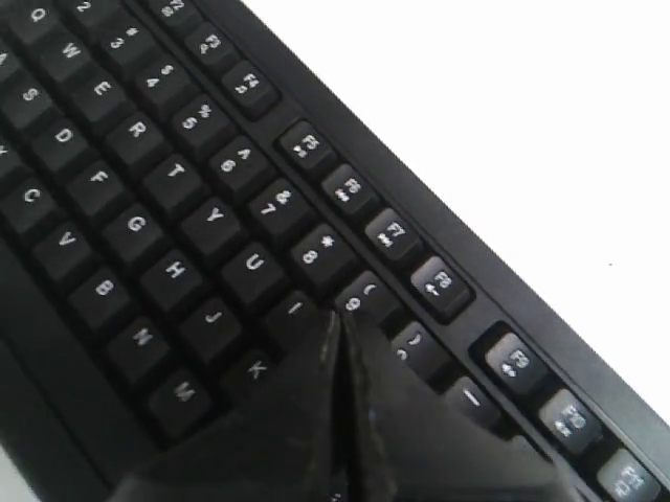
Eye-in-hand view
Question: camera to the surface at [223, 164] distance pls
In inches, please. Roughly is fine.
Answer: 6 inches

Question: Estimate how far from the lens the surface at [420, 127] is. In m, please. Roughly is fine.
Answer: 0.19 meters

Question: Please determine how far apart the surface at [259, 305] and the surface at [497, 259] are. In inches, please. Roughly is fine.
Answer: 3 inches

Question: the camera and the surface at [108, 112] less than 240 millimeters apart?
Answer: yes

